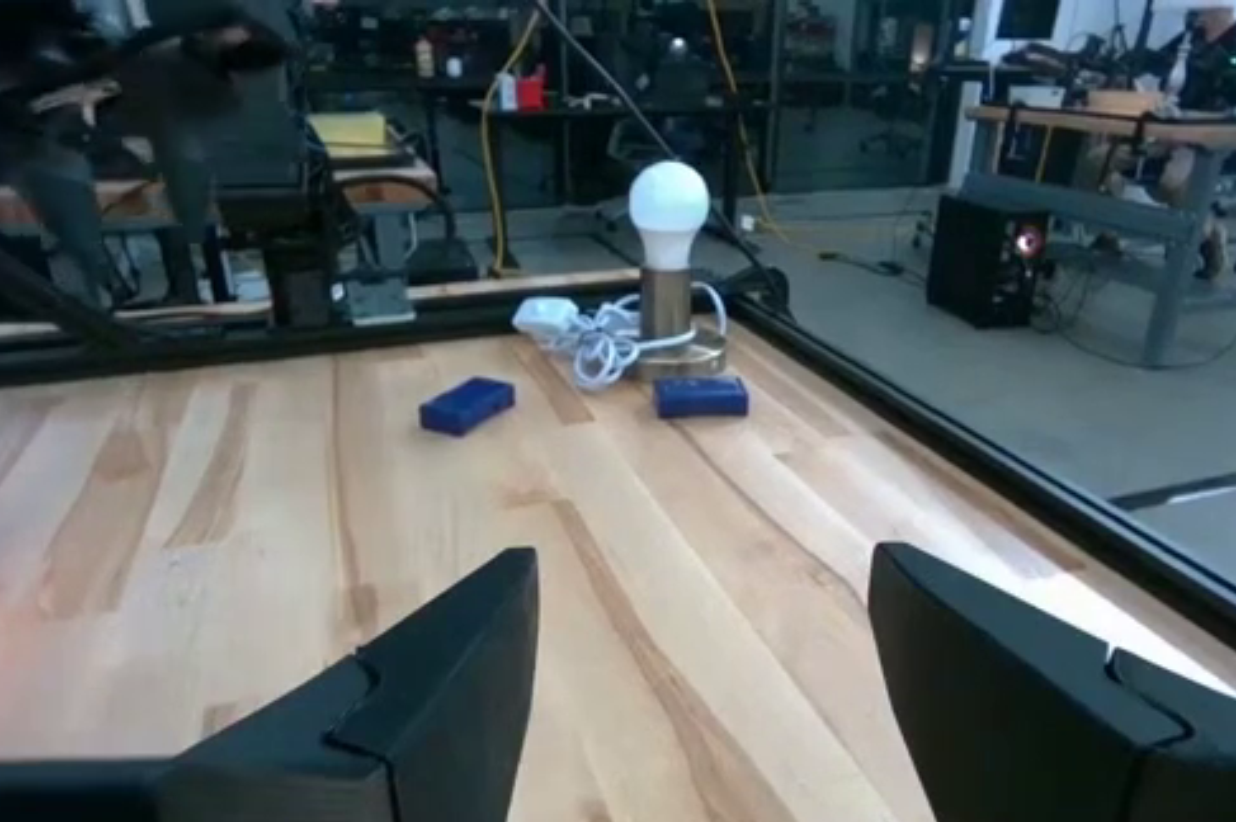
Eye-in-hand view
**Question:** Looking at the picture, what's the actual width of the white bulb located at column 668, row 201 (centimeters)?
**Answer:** 5.6 cm

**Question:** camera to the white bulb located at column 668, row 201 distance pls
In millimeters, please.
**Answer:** 596 mm

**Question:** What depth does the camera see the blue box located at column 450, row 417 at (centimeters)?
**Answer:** 53.5 cm

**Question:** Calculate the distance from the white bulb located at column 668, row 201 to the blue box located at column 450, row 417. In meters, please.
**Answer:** 0.221 m

